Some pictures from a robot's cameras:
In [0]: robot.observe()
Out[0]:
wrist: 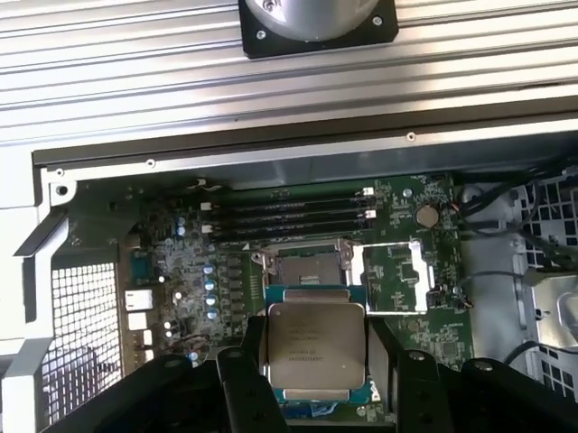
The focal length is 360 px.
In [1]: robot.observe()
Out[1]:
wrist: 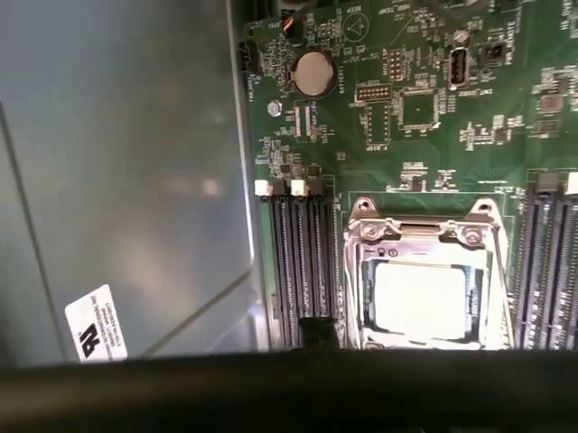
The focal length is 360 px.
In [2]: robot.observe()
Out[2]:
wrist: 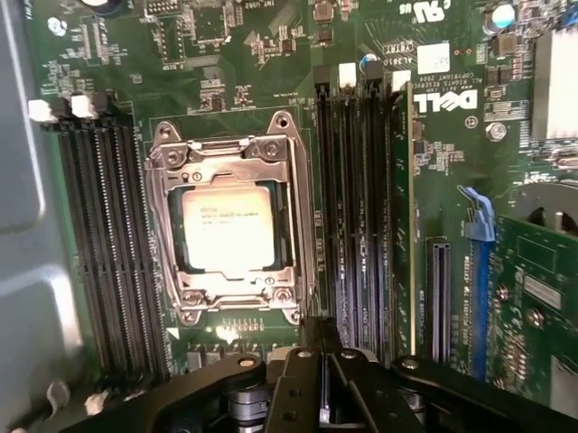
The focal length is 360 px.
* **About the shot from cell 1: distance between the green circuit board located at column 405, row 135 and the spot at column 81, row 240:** 5.6in
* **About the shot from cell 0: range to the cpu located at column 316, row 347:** 6.1in
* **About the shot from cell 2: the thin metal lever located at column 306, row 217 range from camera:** 6.6in
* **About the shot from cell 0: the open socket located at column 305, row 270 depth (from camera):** 12.9in
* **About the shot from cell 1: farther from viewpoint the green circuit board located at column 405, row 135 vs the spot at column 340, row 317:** the spot at column 340, row 317
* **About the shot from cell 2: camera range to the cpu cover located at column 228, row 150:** 6.3in
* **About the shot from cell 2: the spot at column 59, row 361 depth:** 7.3in
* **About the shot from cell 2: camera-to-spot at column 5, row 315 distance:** 6.2in
